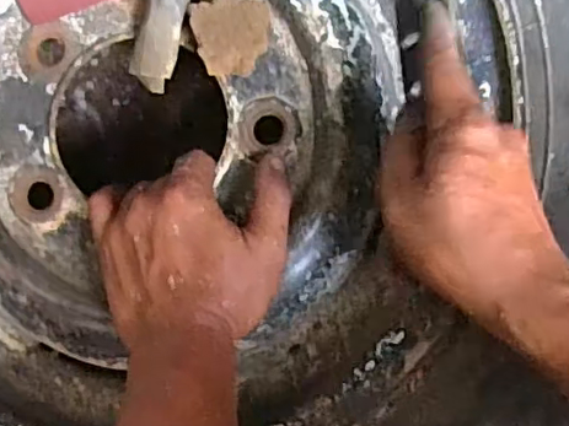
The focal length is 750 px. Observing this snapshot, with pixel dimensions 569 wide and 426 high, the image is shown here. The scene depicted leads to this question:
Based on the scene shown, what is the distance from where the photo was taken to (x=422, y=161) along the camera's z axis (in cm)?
36.8

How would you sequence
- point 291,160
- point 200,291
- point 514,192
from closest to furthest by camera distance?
1. point 514,192
2. point 200,291
3. point 291,160

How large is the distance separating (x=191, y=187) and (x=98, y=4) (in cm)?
14.9

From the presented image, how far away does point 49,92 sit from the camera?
48.0 cm

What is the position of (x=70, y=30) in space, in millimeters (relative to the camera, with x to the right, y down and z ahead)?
(-140, -119, 479)

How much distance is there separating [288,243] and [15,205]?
18.2 cm

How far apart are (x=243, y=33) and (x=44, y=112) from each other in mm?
140

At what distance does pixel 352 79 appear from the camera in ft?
1.503

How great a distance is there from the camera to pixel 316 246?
0.459m

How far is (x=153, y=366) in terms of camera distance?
0.385 m

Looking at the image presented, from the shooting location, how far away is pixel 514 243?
0.345 m

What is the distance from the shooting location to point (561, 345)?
0.325m

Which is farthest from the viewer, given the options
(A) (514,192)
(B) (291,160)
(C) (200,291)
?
(B) (291,160)

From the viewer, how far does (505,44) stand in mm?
438

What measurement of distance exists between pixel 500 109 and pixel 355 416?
19.3 cm

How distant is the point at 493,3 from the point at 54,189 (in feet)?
0.944

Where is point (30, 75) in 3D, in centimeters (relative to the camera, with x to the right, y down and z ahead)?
(-16.8, -9.1, 48.0)

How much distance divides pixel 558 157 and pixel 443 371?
5.20 inches

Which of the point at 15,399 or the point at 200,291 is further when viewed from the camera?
the point at 15,399

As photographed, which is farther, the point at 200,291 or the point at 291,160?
the point at 291,160

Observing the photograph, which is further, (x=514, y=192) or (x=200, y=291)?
(x=200, y=291)

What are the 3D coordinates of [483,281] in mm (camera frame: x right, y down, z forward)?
(86, 30, 343)

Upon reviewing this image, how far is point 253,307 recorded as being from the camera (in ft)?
1.399
